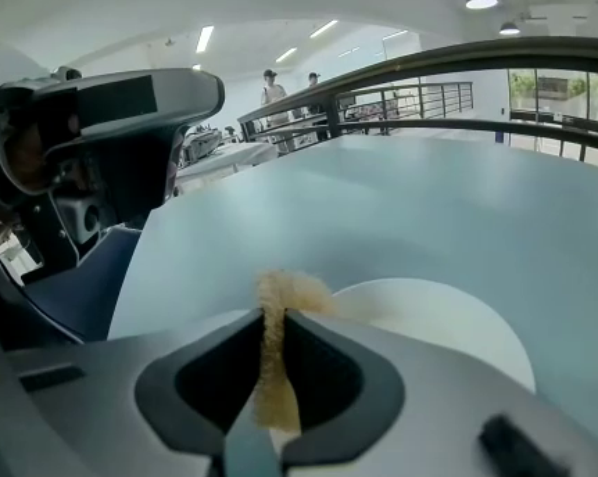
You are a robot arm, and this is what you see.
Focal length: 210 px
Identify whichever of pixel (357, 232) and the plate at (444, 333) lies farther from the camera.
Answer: Pixel (357, 232)
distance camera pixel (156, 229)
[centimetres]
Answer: 40.5 centimeters
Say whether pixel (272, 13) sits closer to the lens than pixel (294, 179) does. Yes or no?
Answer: No
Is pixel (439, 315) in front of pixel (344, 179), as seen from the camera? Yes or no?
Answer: Yes
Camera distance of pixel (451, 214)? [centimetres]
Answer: 24.6 centimeters
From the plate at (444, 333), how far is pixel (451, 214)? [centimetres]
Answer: 18.7 centimeters
